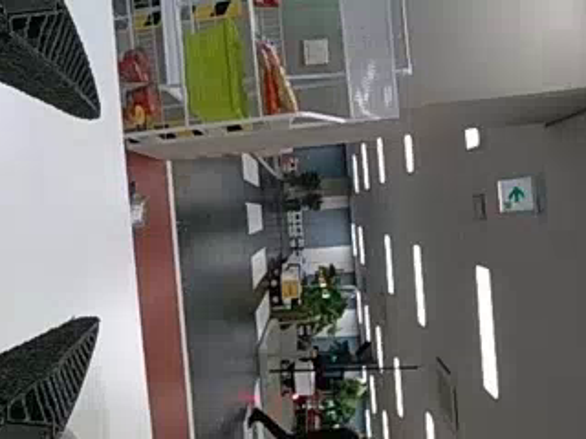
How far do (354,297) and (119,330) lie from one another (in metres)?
8.470

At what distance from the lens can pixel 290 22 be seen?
2111 mm

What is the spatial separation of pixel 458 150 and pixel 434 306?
2.397 m

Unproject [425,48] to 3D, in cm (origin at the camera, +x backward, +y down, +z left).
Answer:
(-205.1, -86.3, -66.2)

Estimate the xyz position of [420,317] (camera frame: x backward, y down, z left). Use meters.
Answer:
(-6.612, 1.584, -2.034)

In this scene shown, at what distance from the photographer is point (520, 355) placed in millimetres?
3483

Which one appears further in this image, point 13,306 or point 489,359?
point 489,359

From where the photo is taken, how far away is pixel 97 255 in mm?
468

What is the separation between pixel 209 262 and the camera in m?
4.073

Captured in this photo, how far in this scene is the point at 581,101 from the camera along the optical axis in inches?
88.75

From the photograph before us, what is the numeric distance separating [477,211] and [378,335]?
5169mm

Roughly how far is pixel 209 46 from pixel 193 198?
2.365m

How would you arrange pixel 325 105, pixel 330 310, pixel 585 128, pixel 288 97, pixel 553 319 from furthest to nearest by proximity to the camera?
pixel 330 310
pixel 553 319
pixel 585 128
pixel 325 105
pixel 288 97

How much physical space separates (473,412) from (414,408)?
9.220 ft

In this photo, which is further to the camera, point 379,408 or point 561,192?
point 379,408

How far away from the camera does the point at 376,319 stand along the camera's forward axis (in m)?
8.542

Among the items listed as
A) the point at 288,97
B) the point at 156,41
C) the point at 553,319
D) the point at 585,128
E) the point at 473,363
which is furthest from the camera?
the point at 473,363

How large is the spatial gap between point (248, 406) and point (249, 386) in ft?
1.159

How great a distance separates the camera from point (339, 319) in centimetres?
866.9

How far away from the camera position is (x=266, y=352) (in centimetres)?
711.2

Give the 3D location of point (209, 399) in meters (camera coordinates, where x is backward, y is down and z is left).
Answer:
(-3.633, 1.683, 0.781)

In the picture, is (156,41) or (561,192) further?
(561,192)

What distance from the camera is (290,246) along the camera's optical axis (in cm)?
874.1
